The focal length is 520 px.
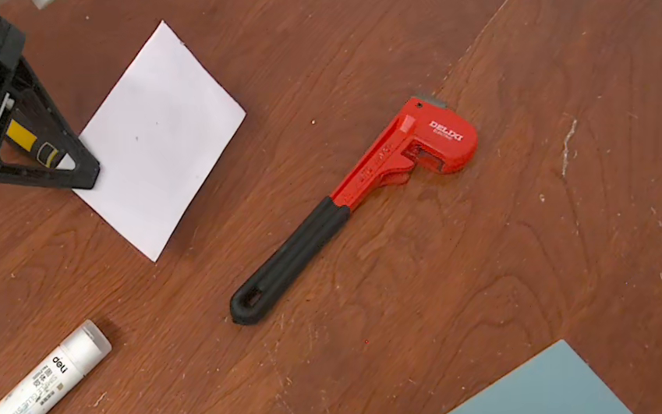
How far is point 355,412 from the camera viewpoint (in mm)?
333

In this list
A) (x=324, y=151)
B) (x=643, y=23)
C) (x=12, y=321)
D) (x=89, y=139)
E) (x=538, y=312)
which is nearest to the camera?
(x=89, y=139)

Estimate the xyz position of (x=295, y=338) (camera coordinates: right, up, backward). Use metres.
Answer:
(-0.025, -0.082, -0.352)

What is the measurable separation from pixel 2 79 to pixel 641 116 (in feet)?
1.488

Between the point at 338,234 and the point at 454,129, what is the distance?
0.111m

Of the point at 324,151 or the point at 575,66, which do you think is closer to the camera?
the point at 324,151

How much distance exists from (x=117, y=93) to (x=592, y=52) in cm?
39.2

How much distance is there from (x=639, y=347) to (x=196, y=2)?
43.3 cm

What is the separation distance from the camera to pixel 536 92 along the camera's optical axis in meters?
0.494

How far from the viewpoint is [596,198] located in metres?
0.443

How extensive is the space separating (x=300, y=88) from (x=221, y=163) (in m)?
0.099

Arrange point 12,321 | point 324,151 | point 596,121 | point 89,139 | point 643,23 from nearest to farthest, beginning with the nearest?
point 89,139 → point 12,321 → point 324,151 → point 596,121 → point 643,23

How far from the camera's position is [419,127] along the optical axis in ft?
1.423

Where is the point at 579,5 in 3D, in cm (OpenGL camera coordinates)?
(19.5, 15.6, -55.3)

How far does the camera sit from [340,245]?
0.395 meters

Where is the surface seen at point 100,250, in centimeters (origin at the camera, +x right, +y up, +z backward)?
(-17.0, -2.9, -36.5)

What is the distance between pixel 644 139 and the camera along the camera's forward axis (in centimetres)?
47.8

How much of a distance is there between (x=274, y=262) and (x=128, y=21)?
0.967 ft

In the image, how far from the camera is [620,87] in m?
0.504

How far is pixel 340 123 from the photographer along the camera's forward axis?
1.498 ft

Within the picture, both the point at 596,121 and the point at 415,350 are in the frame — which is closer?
the point at 415,350

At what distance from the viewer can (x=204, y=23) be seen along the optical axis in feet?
1.662

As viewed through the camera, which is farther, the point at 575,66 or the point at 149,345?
the point at 575,66
